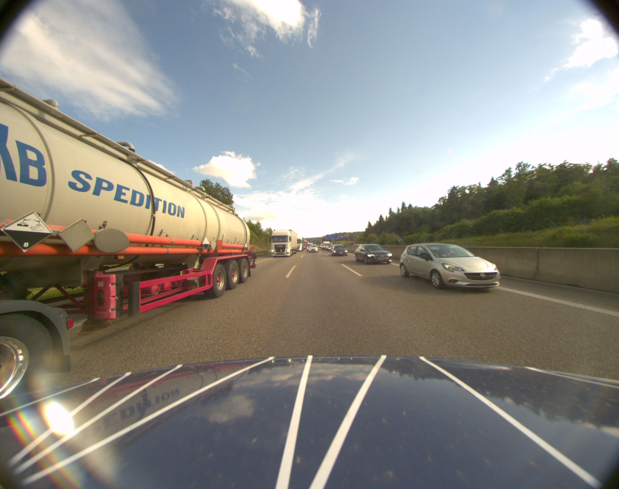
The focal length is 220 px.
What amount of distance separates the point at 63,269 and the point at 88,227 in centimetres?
68

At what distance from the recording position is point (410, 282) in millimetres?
8930

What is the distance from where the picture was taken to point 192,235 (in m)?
5.67

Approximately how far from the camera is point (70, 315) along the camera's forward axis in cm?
333

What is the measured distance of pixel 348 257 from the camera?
2480 centimetres

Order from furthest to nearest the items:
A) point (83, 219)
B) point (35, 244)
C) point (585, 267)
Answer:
point (585, 267)
point (83, 219)
point (35, 244)

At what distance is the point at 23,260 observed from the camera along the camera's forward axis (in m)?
2.17

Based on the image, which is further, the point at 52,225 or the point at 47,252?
the point at 52,225

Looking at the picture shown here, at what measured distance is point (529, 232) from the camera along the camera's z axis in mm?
31789

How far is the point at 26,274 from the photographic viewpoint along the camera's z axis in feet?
8.92

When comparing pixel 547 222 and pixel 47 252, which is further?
pixel 547 222

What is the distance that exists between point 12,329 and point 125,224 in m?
1.96

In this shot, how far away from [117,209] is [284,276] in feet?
28.8

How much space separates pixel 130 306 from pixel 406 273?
900 centimetres

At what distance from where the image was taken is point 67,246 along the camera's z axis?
100 inches

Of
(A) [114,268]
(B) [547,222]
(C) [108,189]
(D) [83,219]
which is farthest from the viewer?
(B) [547,222]

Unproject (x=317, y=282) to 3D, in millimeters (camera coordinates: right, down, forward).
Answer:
(281, 1559, 9458)

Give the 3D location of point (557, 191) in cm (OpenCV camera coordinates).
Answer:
(6134, -1381, 5396)

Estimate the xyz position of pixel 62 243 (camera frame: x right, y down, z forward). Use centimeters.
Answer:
(-291, -4, 255)

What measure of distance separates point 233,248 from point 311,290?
3278 mm

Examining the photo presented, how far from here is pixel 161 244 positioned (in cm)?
459

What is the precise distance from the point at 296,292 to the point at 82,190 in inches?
234

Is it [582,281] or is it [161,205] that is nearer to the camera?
[161,205]
